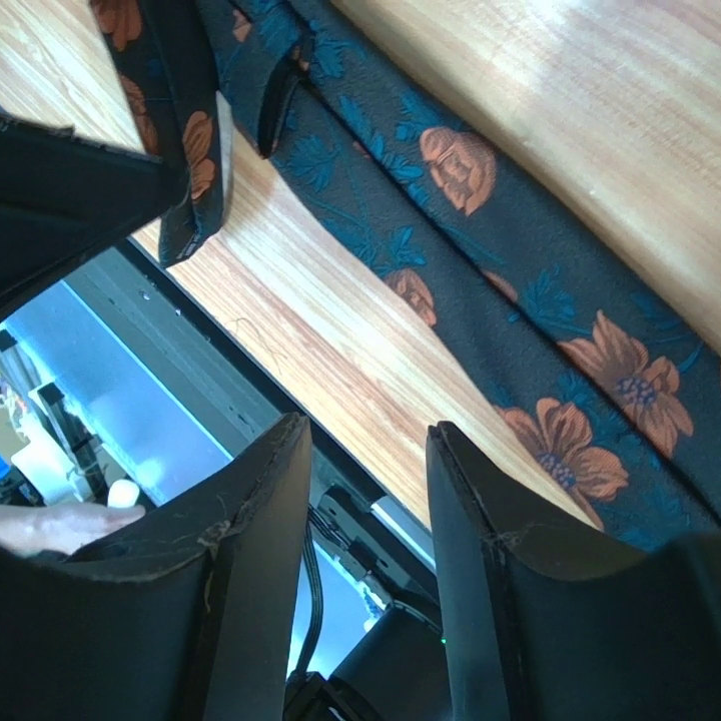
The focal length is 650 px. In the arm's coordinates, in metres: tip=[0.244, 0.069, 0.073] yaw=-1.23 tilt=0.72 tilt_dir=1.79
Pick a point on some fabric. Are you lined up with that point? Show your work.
Fabric: pixel (640, 419)
Going straight down, the gripper lands at: (506, 303)
Error right in the image ≈ 0.044 m
Error up in the image ≈ -0.020 m
Image right, in the arm's axes = (cos(yaw), sin(yaw)) = (cos(-1.23), sin(-1.23)) = (0.334, -0.942)
Image up, in the arm's axes = (-sin(yaw), cos(yaw)) = (0.942, 0.334)
Move = error right · image right + error up · image up = 0.044 · (0.334, -0.942) + (-0.020) · (0.942, 0.334) = (-0.004, -0.048) m
New position = tip + move = (0.244, 0.069) + (-0.004, -0.048) = (0.240, 0.021) m
Length of the move = √((-0.004)² + (-0.048)²) = 0.048 m
Lined up (within 0.02 m)? 0.048 ≥ 0.02, so no
